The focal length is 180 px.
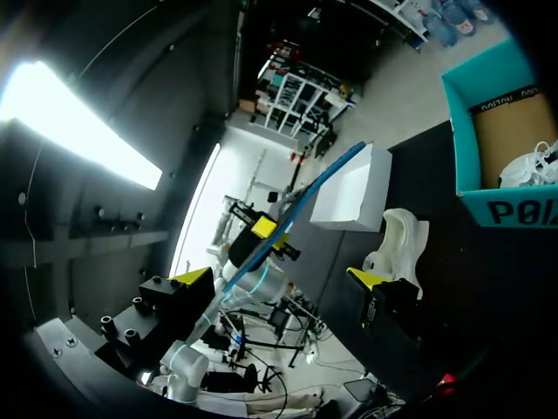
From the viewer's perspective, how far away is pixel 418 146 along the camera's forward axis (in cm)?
43.6

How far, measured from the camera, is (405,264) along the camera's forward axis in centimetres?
30.3

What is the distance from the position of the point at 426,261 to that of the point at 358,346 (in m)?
0.30

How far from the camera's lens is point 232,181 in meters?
4.98

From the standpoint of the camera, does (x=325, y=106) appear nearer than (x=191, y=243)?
Yes

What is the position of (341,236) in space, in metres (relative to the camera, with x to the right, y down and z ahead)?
(0.255, 0.127, 0.742)

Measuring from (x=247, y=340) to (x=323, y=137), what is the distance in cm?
397.3

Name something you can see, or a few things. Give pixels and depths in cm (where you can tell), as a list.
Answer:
- blue insole (330,171)
- white shoe (401,240)
- teal shoebox (457,113)
- shallow white box (349,196): 78.7 cm

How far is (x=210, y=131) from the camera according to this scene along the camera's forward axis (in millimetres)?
4907

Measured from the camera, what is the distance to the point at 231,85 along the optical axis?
3.93 metres

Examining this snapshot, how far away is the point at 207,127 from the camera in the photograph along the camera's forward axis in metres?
4.88

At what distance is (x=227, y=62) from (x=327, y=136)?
2.79 meters

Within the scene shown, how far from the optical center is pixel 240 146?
5.09 metres

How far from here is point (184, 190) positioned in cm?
467.5

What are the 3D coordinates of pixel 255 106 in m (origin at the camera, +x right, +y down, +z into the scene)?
(-0.691, -2.693, 4.451)

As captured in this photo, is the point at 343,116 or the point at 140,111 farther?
the point at 343,116

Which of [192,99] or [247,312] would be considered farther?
[192,99]

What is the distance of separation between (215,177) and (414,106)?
4800mm
